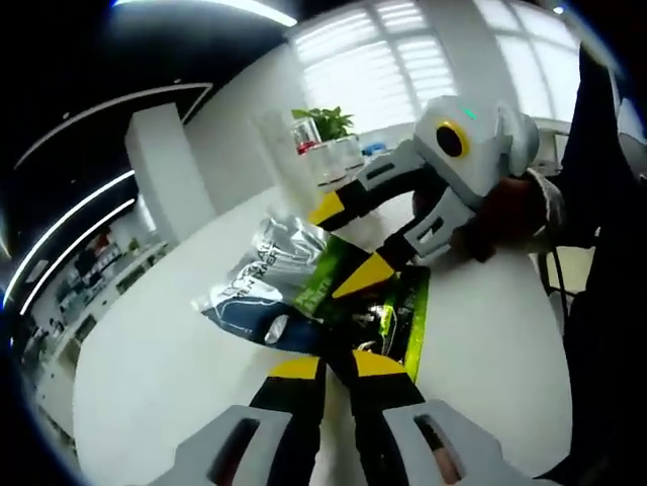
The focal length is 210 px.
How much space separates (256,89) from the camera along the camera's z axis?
209.2 centimetres

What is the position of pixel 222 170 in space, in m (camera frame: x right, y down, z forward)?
(-1.831, -1.415, 3.008)

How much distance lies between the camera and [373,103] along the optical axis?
6.113 ft

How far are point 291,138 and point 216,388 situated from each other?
25.6 centimetres

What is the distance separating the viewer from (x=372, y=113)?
6.352 feet

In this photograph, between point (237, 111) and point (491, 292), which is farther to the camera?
point (237, 111)

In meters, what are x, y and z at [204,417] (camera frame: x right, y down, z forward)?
(-0.097, 0.121, 0.104)

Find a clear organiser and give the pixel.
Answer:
(329, 162)

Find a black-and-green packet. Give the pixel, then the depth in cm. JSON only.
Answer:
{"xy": [399, 309], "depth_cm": 14.7}

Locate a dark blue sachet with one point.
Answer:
[261, 326]

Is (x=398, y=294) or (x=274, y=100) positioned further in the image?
(x=274, y=100)

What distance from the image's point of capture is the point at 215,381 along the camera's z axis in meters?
0.14

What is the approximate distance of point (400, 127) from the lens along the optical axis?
1.91m

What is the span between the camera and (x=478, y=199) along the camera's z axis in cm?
12.7

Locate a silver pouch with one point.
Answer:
(265,265)

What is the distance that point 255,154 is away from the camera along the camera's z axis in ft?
8.75

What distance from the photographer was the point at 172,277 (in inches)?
17.20

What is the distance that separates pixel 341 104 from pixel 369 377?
101.55 inches

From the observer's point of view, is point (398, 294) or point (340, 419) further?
point (398, 294)

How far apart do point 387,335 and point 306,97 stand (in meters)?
2.73

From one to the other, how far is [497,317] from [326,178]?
0.625 ft

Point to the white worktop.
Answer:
(152, 375)

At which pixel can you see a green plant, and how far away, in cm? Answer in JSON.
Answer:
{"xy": [326, 122], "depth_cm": 87.4}
